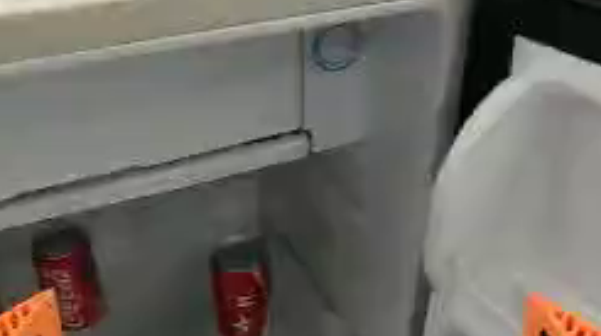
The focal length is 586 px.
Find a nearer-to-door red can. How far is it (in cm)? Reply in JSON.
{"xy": [239, 292], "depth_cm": 56.1}
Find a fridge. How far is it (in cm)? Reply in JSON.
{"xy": [50, 23], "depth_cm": 25.4}
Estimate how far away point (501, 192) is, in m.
0.316
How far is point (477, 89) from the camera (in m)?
0.358
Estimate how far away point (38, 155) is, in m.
0.370
